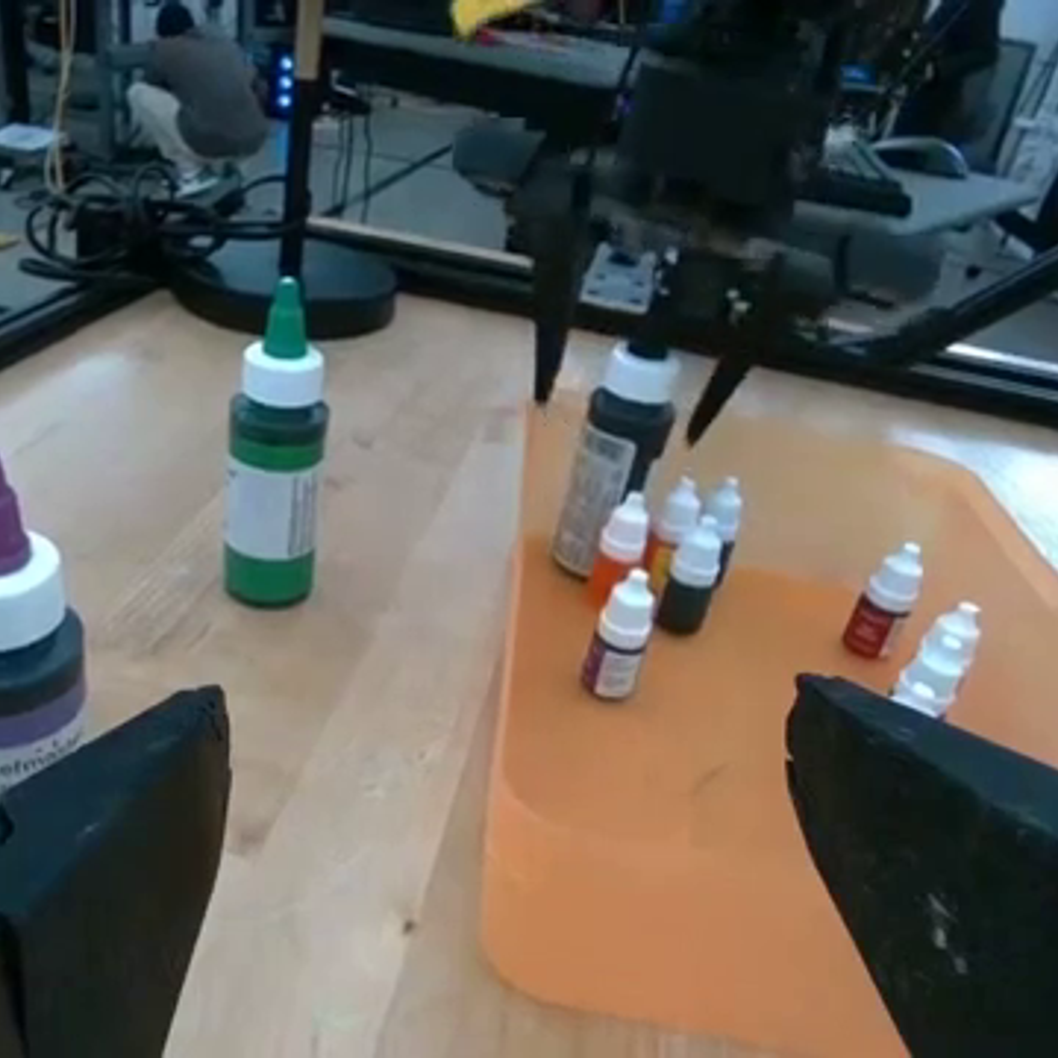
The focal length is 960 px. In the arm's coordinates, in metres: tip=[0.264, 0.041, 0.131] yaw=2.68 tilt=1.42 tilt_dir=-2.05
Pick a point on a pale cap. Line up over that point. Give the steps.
Pale cap: at (642, 377)
Where the gripper would land: below the image
Error right in the image: about 0.081 m
Error up in the image: about 0.257 m
Image right, in the arm's axes = (cos(yaw), sin(yaw)) = (cos(2.68), sin(2.68)) = (-0.895, 0.445)
Image up, in the arm's axes = (-sin(yaw), cos(yaw)) = (-0.445, -0.895)
Move = error right * image right + error up * image up = 0.081 * (-0.895, 0.445) + 0.257 * (-0.445, -0.895) = (-0.187, -0.194) m
Goal = tip + move = (0.264, 0.041) + (-0.187, -0.194) = (0.077, -0.153) m
Distance to move = sqrt((-0.187)^2 + (-0.194)^2) = 0.269 m
Already lined up (within 0.02 m)? 0.269 >= 0.02, so no
